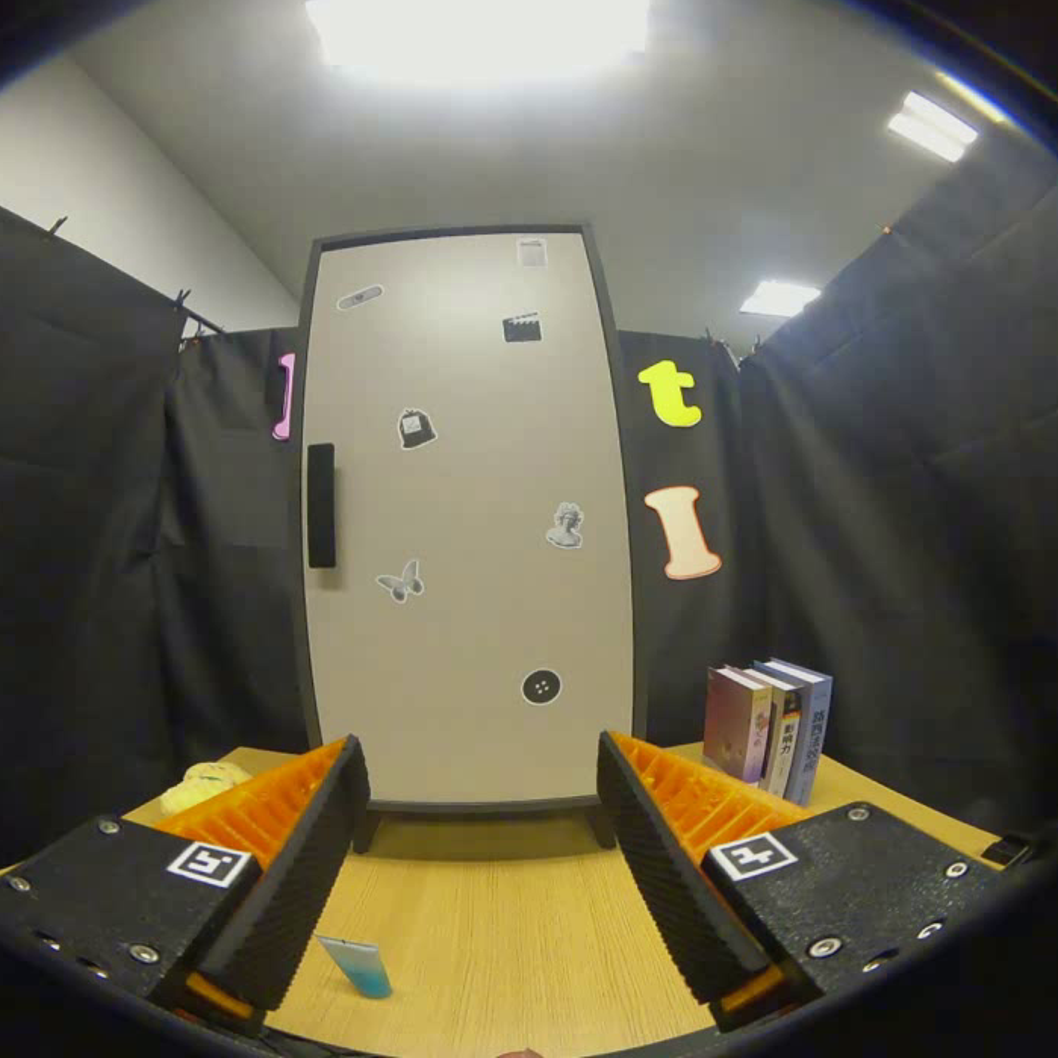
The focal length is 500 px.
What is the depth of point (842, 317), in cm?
88.9
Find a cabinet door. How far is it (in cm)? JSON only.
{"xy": [468, 521], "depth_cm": 50.2}
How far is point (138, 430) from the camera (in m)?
1.055
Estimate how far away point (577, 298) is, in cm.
51.3
